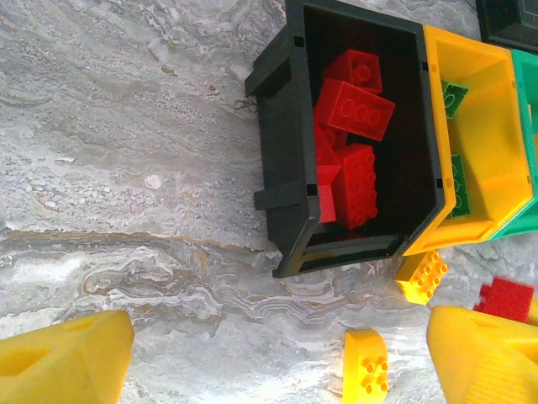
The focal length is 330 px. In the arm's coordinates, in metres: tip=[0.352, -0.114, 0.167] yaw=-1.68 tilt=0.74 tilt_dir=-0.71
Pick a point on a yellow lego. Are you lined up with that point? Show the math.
Yellow lego: at (365, 349)
Going straight down, the gripper lands at: (178, 281)
Gap right in the picture ≈ 0.153 m
Gap up in the picture ≈ -0.061 m
Picture right, in the arm's axes = (cos(yaw), sin(yaw)) = (cos(-1.68), sin(-1.68)) = (-0.109, -0.994)
Picture up, in the arm's axes = (-sin(yaw), cos(yaw)) = (0.994, -0.109)
Move = gap right × picture right + gap up × picture up = 0.153 × (-0.109, -0.994) + (-0.061) × (0.994, -0.109) = (-0.077, -0.145) m
Target = tip + move = (0.352, -0.114) + (-0.077, -0.145) = (0.275, -0.259) m
Length of the move = √((-0.077)² + (-0.145)²) = 0.164 m
Lined up (within 0.02 m)? 0.164 ≥ 0.02, so no
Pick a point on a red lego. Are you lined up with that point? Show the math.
Red lego: at (346, 108)
Going straight down, the gripper lands at: (178, 281)
Gap right in the picture ≈ 0.106 m
Gap up in the picture ≈ 0.124 m
Picture right, in the arm's axes = (cos(yaw), sin(yaw)) = (cos(-1.68), sin(-1.68)) = (-0.109, -0.994)
Picture up, in the arm's axes = (-sin(yaw), cos(yaw)) = (0.994, -0.109)
Move = gap right × picture right + gap up × picture up = 0.106 × (-0.109, -0.994) + 0.124 × (0.994, -0.109) = (0.112, -0.119) m
Target = tip + move = (0.352, -0.114) + (0.112, -0.119) = (0.464, -0.233) m
Length of the move = √(0.112² + (-0.119)²) = 0.163 m
Lined up (within 0.02 m)? 0.163 ≥ 0.02, so no
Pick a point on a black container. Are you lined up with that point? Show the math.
Black container: at (322, 29)
Going straight down, the gripper lands at: (178, 281)
Gap right in the picture ≈ 0.079 m
Gap up in the picture ≈ 0.174 m
Picture right, in the arm's axes = (cos(yaw), sin(yaw)) = (cos(-1.68), sin(-1.68)) = (-0.109, -0.994)
Picture up, in the arm's axes = (-sin(yaw), cos(yaw)) = (0.994, -0.109)
Move = gap right × picture right + gap up × picture up = 0.079 × (-0.109, -0.994) + 0.174 × (0.994, -0.109) = (0.164, -0.097) m
Target = tip + move = (0.352, -0.114) + (0.164, -0.097) = (0.516, -0.211) m
Length of the move = √(0.164² + (-0.097)²) = 0.191 m
Lined up (within 0.02 m)? 0.191 ≥ 0.02, so no
